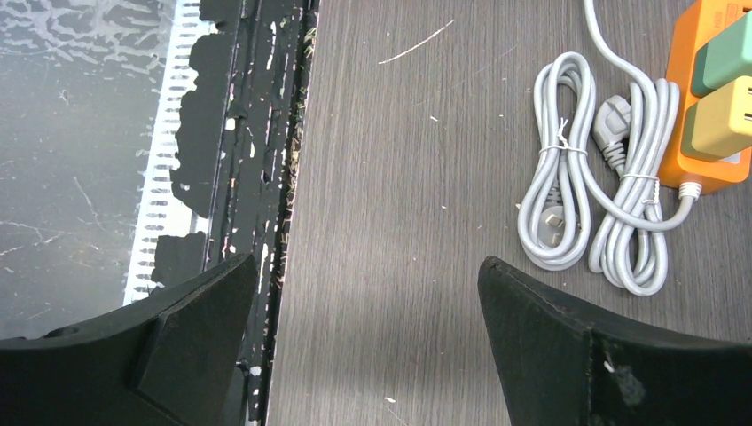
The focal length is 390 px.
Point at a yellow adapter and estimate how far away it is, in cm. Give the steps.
Pixel: (716, 138)
Opposite edges: (716, 90), (716, 161)
Size in the image = 161 - 90 = 71 px
Actual size ≈ 4.8 cm
Depth = focal length × actual size / size in the image = 390 × 4.8 / 71 = 26.4 cm
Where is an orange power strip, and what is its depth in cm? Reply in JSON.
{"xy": [693, 172], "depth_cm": 27.5}
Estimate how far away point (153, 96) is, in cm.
35.5
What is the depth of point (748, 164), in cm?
27.1
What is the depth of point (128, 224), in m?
0.335
